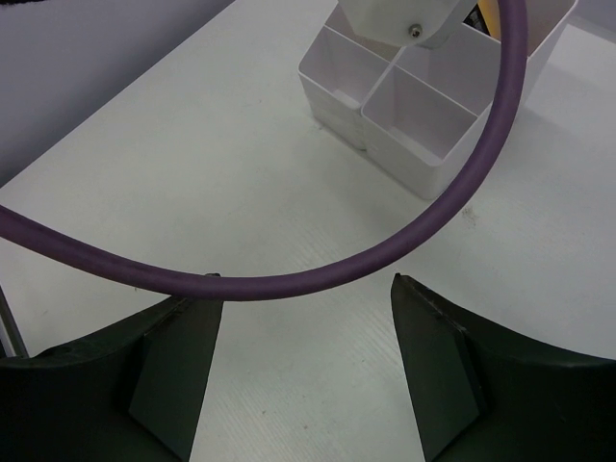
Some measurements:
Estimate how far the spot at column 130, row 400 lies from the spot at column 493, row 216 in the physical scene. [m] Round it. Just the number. 0.36
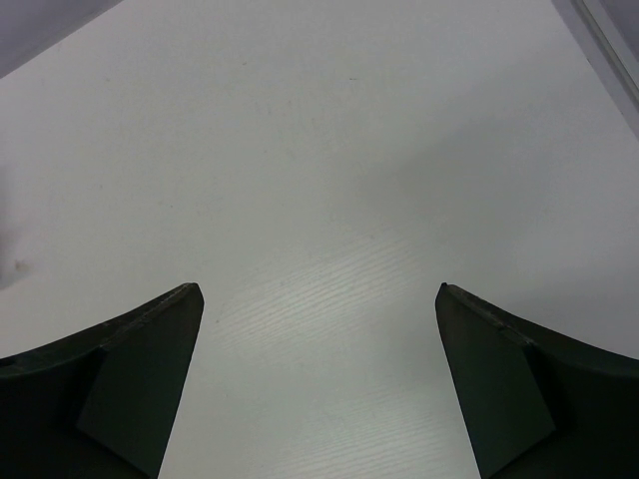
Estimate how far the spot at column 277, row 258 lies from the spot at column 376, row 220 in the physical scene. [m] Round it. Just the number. 0.10
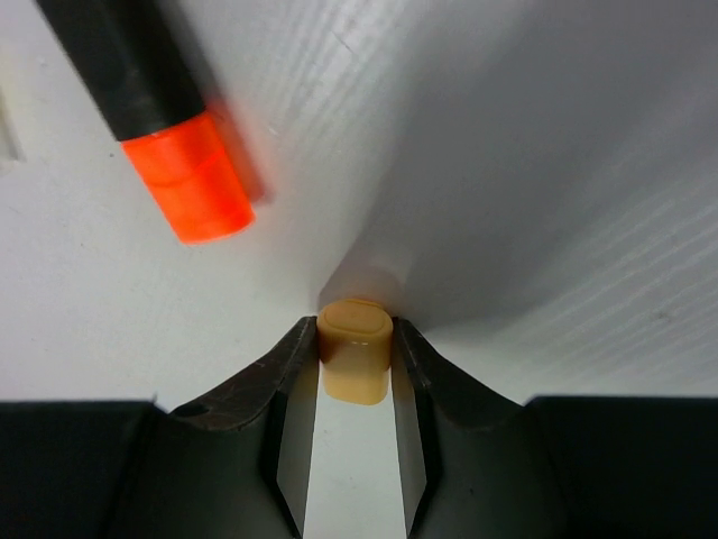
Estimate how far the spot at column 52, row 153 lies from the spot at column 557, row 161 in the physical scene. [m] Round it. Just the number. 0.15
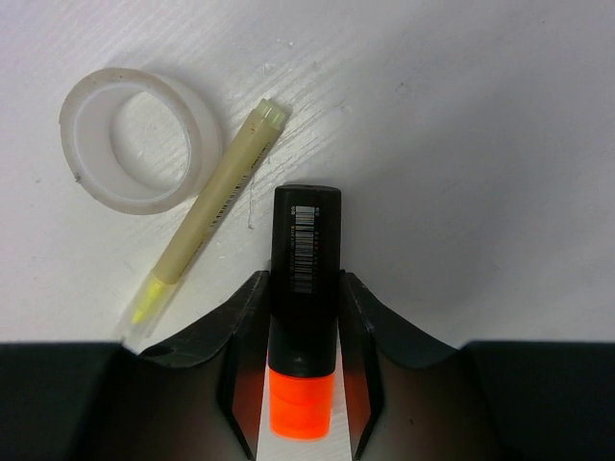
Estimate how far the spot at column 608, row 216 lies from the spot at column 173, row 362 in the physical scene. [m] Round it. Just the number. 0.15
